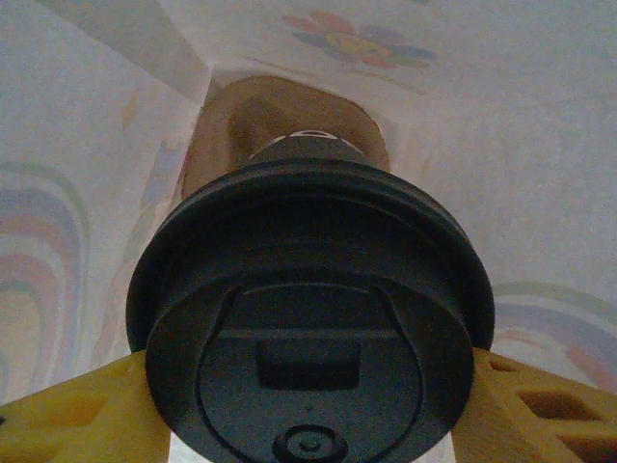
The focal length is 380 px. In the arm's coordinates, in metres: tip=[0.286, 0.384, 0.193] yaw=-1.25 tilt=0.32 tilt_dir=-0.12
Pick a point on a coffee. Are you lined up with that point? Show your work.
Coffee: pixel (308, 317)
Where the gripper would land: (310, 375)
Error right in the image ≈ -0.002 m
Error up in the image ≈ 0.023 m
Image right, in the arm's axes = (cos(yaw), sin(yaw)) = (cos(-1.25), sin(-1.25)) = (0.315, -0.949)
Image up, in the arm's axes = (-sin(yaw), cos(yaw)) = (0.949, 0.315)
Move = error right × image right + error up × image up = -0.002 × (0.315, -0.949) + 0.023 × (0.949, 0.315) = (0.021, 0.009) m
New position = tip + move = (0.286, 0.384) + (0.021, 0.009) = (0.307, 0.393) m
Length of the move = √(0.021² + 0.009²) = 0.023 m
Lined up (within 0.02 m)? 0.023 ≥ 0.02, so no
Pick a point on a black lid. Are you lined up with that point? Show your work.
Black lid: pixel (318, 222)
Where the gripper would land: (310, 375)
Error right in the image ≈ 0.002 m
Error up in the image ≈ 0.040 m
Image right, in the arm's axes = (cos(yaw), sin(yaw)) = (cos(-1.25), sin(-1.25)) = (0.315, -0.949)
Image up, in the arm's axes = (-sin(yaw), cos(yaw)) = (0.949, 0.315)
Move = error right × image right + error up × image up = 0.002 × (0.315, -0.949) + 0.040 × (0.949, 0.315) = (0.039, 0.011) m
New position = tip + move = (0.286, 0.384) + (0.039, 0.011) = (0.325, 0.395) m
Length of the move = √(0.039² + 0.011²) = 0.041 m
Lined up (within 0.02 m)? 0.041 ≥ 0.02, so no
